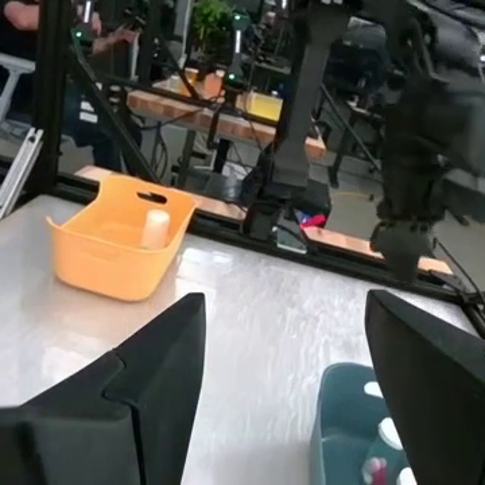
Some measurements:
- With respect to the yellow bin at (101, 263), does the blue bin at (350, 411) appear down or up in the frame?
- Down
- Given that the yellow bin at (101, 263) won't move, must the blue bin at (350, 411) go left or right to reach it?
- Left
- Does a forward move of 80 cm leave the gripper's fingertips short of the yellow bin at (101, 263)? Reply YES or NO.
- NO
